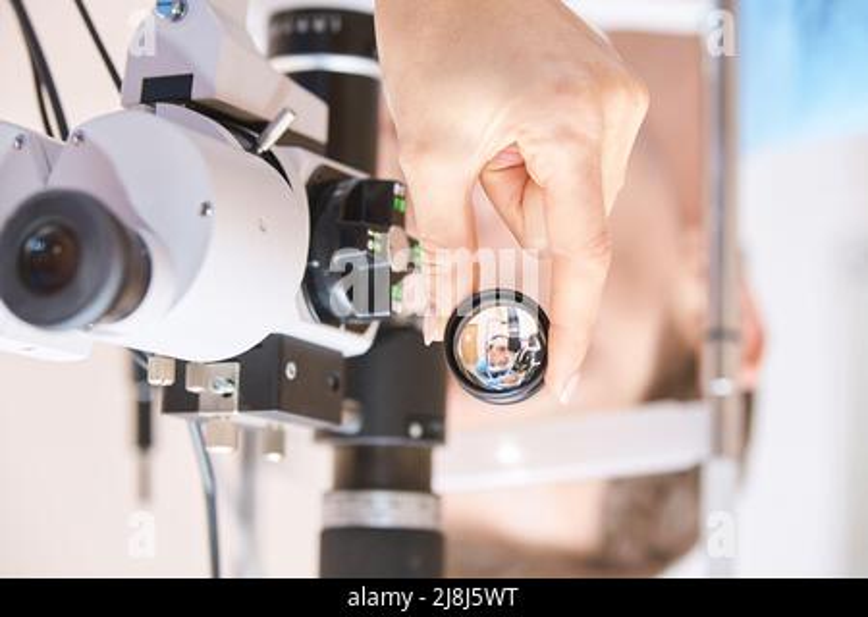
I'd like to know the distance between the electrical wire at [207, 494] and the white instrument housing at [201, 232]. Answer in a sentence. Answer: The distance from the electrical wire at [207, 494] to the white instrument housing at [201, 232] is 196 mm.
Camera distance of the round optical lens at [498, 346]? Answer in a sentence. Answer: From where the picture was taken, the round optical lens at [498, 346] is about 612 mm away.
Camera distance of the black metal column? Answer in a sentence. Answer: From the look of it, the black metal column is 772 mm from the camera.
